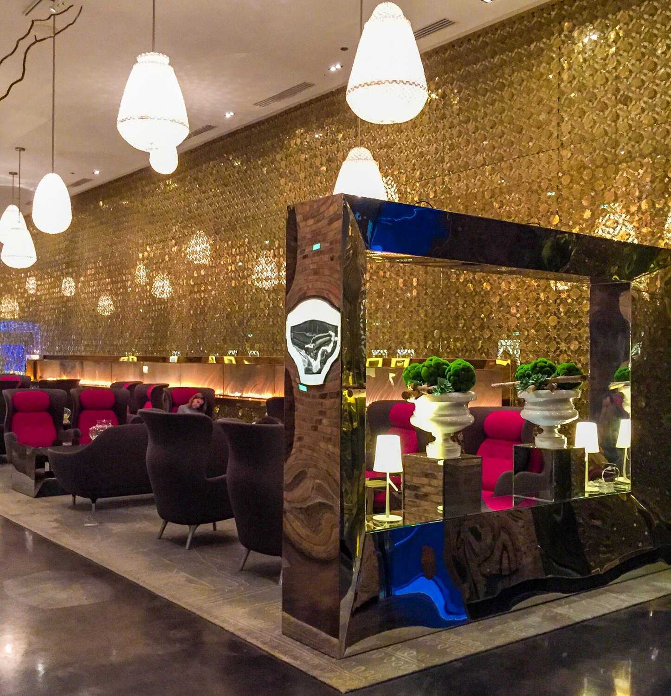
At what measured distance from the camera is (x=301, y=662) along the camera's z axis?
3.59 meters

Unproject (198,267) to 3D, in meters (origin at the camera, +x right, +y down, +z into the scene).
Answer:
(-2.15, -1.27, 12.43)

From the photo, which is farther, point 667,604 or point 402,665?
point 667,604

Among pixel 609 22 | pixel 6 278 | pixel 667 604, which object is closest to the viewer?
pixel 667 604

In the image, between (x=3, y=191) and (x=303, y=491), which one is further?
(x=3, y=191)

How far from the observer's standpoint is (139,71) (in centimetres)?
488

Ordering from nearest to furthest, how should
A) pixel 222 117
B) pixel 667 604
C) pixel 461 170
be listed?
1. pixel 667 604
2. pixel 461 170
3. pixel 222 117

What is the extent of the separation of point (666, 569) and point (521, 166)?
3.80 meters

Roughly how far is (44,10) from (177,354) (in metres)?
6.24

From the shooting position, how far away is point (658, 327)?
5371mm

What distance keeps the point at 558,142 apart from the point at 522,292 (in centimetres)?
137

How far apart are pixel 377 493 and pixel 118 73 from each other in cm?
698

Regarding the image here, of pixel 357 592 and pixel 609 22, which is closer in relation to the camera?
pixel 357 592

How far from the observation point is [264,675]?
3.44m

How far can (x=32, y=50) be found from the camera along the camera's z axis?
8469 millimetres

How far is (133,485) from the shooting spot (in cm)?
725

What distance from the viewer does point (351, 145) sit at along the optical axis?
9.36m

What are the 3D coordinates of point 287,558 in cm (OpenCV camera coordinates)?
(-24, 106, 397)

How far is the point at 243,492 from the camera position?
502 centimetres

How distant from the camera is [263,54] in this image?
859cm

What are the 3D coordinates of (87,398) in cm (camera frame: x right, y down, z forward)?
(-289, 59, 918)

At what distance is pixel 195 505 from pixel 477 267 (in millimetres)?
2771

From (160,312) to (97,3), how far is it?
21.8 ft
